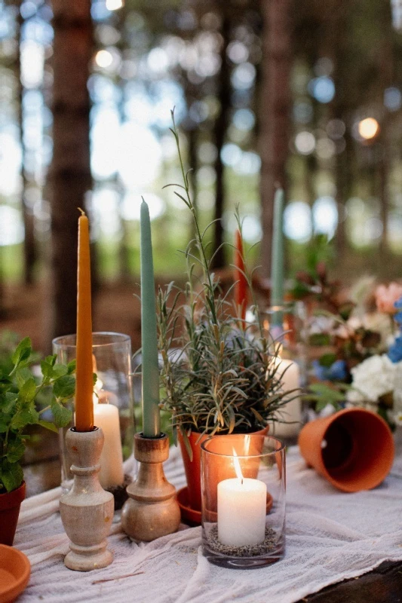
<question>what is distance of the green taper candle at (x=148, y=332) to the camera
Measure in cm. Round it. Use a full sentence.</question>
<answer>The depth of the green taper candle at (x=148, y=332) is 107 centimetres.</answer>
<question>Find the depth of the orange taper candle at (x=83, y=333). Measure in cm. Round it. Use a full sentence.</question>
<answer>The camera is separated from the orange taper candle at (x=83, y=333) by 101 centimetres.</answer>
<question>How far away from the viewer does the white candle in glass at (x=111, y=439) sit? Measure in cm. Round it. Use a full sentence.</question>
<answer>The white candle in glass at (x=111, y=439) has a depth from the camera of 116 centimetres.</answer>
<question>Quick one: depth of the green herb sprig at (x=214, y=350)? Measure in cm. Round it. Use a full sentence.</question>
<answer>Along the camera's viewing axis, the green herb sprig at (x=214, y=350) is 109 centimetres out.</answer>
